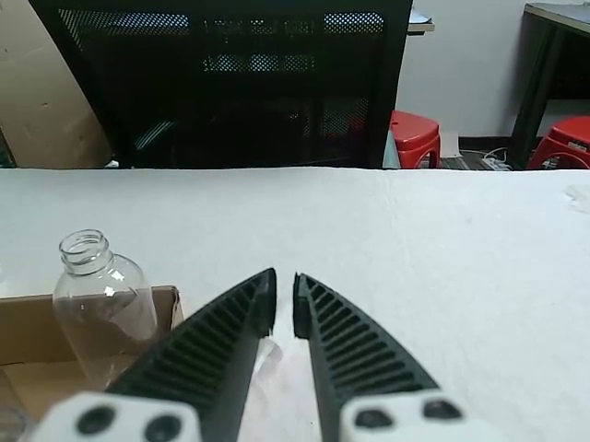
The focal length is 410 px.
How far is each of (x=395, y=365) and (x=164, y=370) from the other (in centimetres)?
5.0

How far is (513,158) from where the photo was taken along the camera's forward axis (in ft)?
7.242

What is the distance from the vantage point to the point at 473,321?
0.293 meters

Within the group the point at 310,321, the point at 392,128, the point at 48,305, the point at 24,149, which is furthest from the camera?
the point at 392,128

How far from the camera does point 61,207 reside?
1.376 ft

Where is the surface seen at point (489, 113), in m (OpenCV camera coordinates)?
(1.009, -0.585, 2.260)

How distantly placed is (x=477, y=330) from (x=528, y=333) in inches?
1.34

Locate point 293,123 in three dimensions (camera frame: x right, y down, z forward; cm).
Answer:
(-1.4, -14.6, 62.1)

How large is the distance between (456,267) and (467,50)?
2.044 m

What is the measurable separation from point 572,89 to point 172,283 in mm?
2260

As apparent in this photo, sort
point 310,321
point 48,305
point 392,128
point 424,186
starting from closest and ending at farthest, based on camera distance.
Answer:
point 310,321
point 48,305
point 424,186
point 392,128

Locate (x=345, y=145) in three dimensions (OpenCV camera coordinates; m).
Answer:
(0.067, -0.121, 0.654)

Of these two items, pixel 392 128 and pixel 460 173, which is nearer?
pixel 460 173

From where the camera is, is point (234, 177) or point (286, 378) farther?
point (234, 177)

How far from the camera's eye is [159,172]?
0.480m

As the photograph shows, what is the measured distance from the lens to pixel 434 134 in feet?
4.959

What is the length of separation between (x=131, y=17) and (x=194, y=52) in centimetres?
8.1

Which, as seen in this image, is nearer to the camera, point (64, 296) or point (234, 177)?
point (64, 296)

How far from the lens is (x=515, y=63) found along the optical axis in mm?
2090

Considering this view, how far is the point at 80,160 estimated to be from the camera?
1411mm

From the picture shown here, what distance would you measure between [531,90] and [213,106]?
195.9cm

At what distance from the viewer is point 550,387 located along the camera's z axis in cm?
25.0

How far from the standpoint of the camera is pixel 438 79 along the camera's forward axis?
2142 millimetres
